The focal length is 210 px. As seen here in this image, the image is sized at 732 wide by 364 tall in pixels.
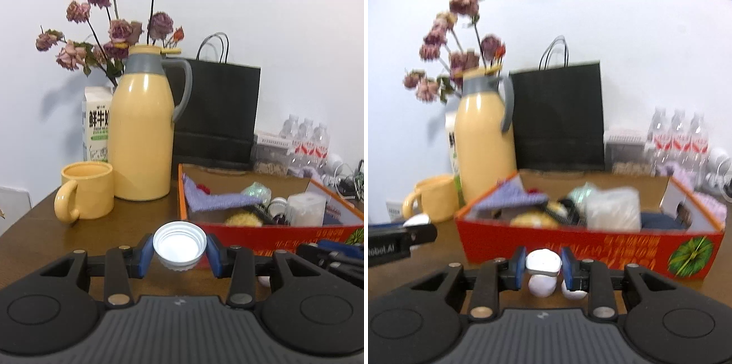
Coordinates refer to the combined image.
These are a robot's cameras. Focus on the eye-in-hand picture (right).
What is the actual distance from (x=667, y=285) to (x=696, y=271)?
18.6cm

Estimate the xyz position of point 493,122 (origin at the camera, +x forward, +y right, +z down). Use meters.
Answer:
(0.408, -0.114, -0.124)

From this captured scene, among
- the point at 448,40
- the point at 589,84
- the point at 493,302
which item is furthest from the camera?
the point at 448,40

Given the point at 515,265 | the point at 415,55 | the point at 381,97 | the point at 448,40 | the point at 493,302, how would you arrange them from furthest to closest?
the point at 381,97, the point at 415,55, the point at 448,40, the point at 515,265, the point at 493,302

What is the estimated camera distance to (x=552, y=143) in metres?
0.532

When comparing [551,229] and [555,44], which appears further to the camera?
[555,44]

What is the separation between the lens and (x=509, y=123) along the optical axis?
1.345ft

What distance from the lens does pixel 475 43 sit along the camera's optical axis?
599 mm

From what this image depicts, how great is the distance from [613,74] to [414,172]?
0.928 m

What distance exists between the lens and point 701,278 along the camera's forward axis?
18.7cm

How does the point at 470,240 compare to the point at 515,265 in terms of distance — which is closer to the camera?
the point at 515,265

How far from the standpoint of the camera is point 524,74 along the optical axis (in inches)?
19.97

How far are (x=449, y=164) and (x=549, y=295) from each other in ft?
2.408

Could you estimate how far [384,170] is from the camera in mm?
926

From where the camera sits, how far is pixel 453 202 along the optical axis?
406mm

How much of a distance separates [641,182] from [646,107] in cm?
28.1

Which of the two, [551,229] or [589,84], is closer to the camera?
[551,229]

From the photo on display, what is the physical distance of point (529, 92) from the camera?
20.34 inches

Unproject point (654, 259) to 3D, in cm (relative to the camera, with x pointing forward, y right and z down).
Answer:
(19.3, 11.4, 8.1)

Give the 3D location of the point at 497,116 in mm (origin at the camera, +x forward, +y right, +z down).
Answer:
(412, -107, -139)

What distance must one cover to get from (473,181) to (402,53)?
0.875 m

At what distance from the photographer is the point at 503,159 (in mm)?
439

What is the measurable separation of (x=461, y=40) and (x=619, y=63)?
57.2 cm
